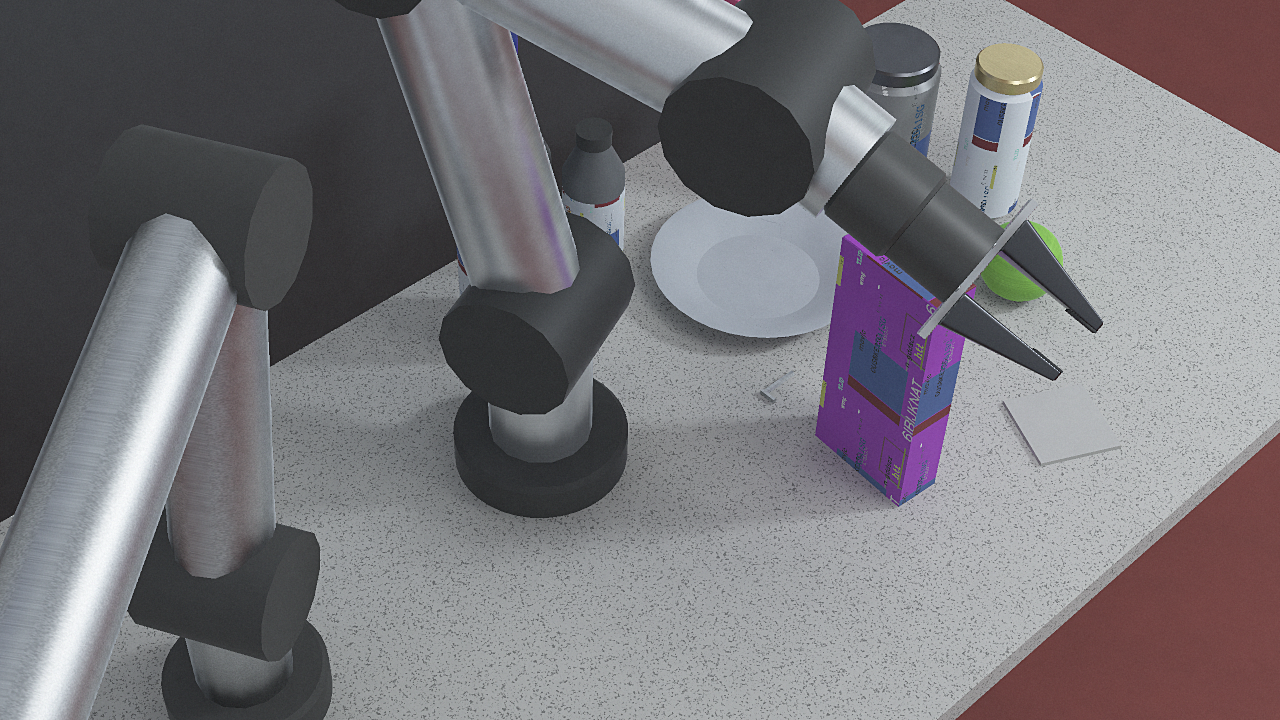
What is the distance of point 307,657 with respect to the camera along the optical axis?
4.142ft

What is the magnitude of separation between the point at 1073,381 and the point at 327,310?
0.867 meters

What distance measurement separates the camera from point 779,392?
149.7 cm

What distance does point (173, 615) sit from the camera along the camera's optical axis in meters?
1.155

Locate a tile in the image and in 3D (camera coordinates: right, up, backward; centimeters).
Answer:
(1061, 425), at (33.6, -5.2, -147.3)

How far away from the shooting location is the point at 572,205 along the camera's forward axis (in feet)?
5.025

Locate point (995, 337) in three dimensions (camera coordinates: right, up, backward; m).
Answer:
(0.217, 0.014, -1.131)

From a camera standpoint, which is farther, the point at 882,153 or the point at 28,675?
the point at 882,153

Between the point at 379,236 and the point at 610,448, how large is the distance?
0.698 meters

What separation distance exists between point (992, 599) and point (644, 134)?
1046mm

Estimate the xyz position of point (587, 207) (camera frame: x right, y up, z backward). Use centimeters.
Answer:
(-4.3, 12.6, -152.6)

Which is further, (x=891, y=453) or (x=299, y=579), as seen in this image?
(x=891, y=453)

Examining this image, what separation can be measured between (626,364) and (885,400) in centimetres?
24.6

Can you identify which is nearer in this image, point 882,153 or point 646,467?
point 882,153

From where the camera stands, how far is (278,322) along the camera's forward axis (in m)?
1.978

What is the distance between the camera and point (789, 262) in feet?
5.249

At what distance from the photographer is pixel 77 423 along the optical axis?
91.4 centimetres

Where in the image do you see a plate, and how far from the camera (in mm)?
(749,269), 1592 mm

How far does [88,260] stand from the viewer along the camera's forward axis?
5.707ft
